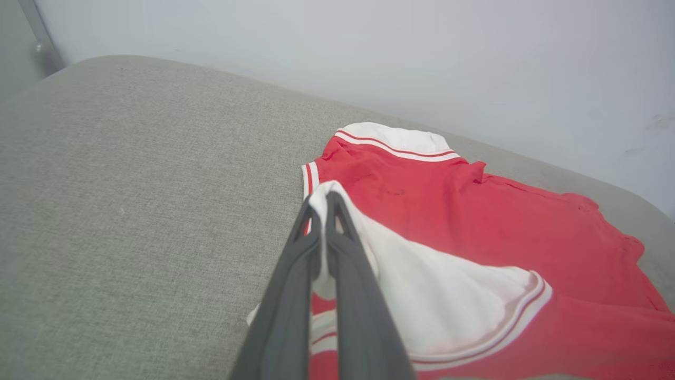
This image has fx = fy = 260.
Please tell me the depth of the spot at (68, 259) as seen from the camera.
16.3 centimeters
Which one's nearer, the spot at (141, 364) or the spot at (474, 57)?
the spot at (141, 364)
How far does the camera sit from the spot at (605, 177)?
69.5 centimeters
